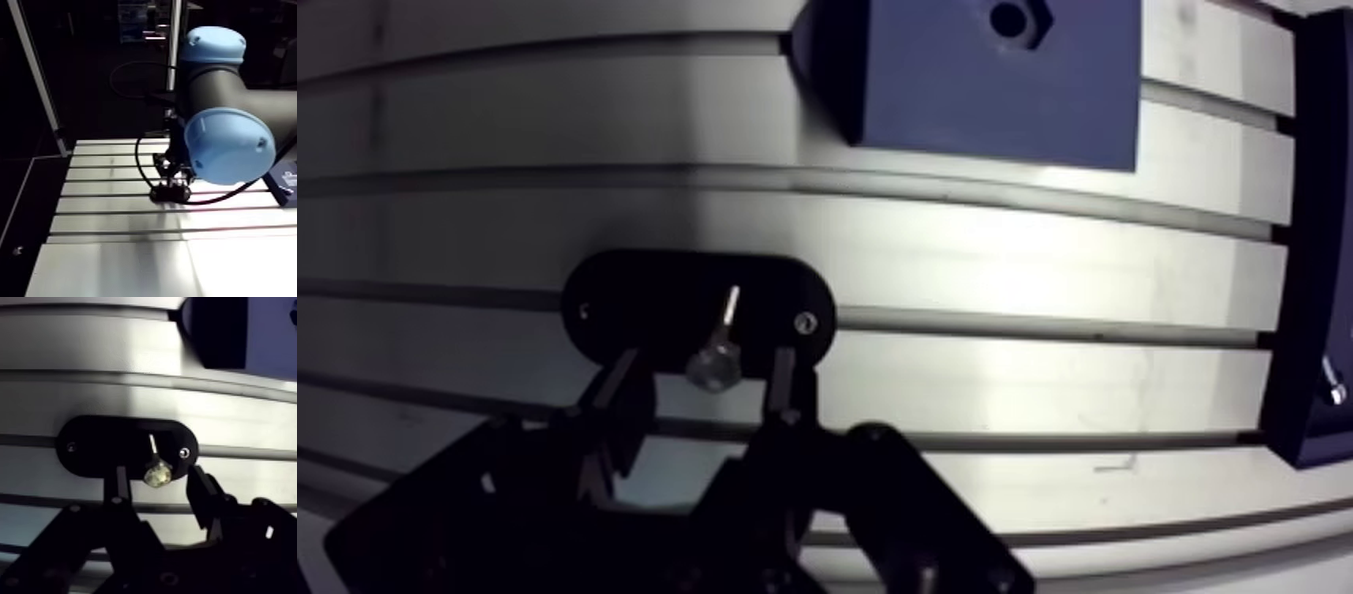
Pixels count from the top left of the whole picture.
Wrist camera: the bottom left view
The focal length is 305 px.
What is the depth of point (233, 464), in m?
0.23
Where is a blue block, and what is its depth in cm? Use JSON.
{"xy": [278, 345], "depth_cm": 13.9}
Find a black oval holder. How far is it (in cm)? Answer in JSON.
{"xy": [104, 443], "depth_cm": 21.4}
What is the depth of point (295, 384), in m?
0.21
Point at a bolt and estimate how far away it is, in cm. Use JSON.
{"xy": [157, 474], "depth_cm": 18.0}
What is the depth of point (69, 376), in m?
0.22
